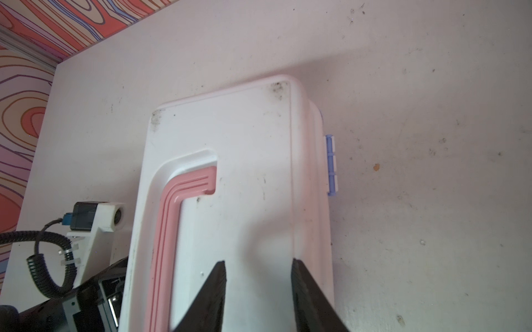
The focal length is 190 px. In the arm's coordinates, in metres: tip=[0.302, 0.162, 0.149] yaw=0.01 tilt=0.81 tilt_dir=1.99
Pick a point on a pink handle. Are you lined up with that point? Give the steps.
Pink handle: at (194, 183)
Going straight down, the gripper lands at: (263, 265)
Error right in the image ≈ -0.054 m
Error up in the image ≈ 0.049 m
Image right, in the arm's axes = (cos(yaw), sin(yaw)) = (cos(0.01), sin(0.01)) = (1.000, 0.010)
Image up, in the arm's axes = (-sin(yaw), cos(yaw)) = (-0.010, 1.000)
Move = error right × image right + error up × image up = -0.054 × (1.000, 0.010) + 0.049 × (-0.010, 1.000) = (-0.054, 0.048) m
Goal = tip + move = (0.302, 0.162) + (-0.054, 0.048) = (0.248, 0.210) m
Distance to move = √((-0.054)² + 0.048²) = 0.072 m
Lined up (within 0.02 m)? 0.072 ≥ 0.02, so no
